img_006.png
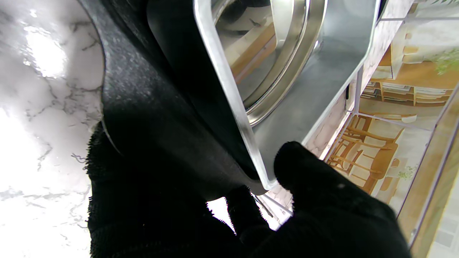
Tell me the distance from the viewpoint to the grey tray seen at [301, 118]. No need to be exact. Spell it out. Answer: Nineteen centimetres
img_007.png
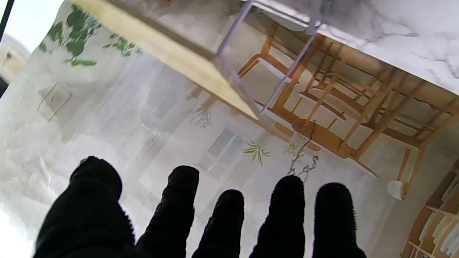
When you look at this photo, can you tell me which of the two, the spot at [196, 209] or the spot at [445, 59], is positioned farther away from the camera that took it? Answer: The spot at [196, 209]
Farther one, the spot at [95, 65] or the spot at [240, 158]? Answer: The spot at [95, 65]
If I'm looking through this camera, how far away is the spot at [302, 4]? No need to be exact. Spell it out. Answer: Thirty-nine centimetres
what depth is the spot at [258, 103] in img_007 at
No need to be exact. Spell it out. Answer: Eighty centimetres
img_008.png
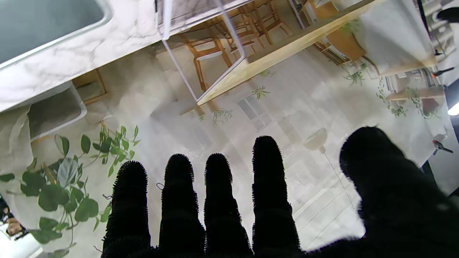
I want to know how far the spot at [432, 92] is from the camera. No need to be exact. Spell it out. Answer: One hundred twenty-four centimetres
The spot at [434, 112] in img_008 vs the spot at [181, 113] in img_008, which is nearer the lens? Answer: The spot at [181, 113] in img_008
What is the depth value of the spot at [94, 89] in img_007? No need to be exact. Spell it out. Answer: Eighty-four centimetres
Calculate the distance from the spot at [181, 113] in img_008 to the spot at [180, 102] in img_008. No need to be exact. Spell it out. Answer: Five centimetres
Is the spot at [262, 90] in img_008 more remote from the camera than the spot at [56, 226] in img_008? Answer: Yes
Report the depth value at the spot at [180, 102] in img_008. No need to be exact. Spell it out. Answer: Seventy-seven centimetres
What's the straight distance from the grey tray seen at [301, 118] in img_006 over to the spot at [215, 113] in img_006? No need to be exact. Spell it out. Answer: Thirteen centimetres
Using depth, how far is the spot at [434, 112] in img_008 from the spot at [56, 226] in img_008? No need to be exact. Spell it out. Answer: One hundred ninety-nine centimetres
